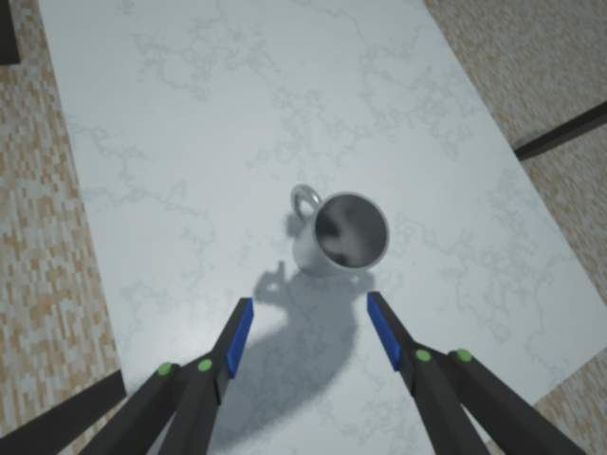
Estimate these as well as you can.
Between pixel (76, 117) and the mug, which lies closer to the gripper fingers?
=> The mug.
to point at pixel (341, 396) how must the gripper move in left right and up down
=> 4.2 centimetres to the right; 18.3 centimetres down.
Test item: indicate whether pixel (452, 265) is located left or right of the gripper.
=> Right.
Looking down the gripper's axis, how far ahead of the tips is pixel (341, 396)?
=> Roughly 9.2 centimetres.
